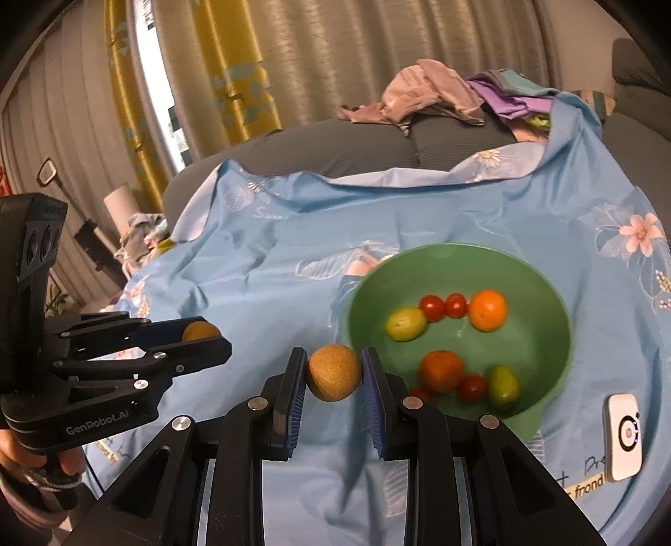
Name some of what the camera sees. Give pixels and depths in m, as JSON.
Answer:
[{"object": "blue cloth", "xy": [273, 286], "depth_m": 0.381}, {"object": "tan round fruit", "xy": [334, 373], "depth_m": 0.104}, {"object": "green bowl", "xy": [545, 289], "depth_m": 0.186}]

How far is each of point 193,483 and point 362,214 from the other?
529 millimetres

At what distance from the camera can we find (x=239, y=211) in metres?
0.604

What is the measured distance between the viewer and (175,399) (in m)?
0.266

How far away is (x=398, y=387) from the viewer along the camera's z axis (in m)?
0.092

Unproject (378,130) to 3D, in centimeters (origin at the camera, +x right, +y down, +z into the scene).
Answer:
(10.6, -37.9, 53.6)

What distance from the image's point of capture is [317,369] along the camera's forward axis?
10.6 centimetres

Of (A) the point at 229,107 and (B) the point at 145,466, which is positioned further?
(A) the point at 229,107

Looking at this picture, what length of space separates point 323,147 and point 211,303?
43.6 centimetres

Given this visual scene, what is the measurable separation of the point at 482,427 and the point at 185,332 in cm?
16.5

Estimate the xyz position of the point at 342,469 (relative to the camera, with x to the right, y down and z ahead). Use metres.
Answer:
(0.007, 0.134, 0.157)

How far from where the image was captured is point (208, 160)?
0.649 meters

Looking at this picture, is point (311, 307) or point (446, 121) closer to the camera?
point (311, 307)

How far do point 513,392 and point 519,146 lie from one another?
53.2 cm

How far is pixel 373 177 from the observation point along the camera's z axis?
1.785 ft

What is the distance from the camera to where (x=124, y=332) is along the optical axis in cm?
12.6

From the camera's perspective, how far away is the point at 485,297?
23.9 centimetres

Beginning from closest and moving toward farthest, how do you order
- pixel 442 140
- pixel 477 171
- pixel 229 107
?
pixel 477 171 → pixel 442 140 → pixel 229 107
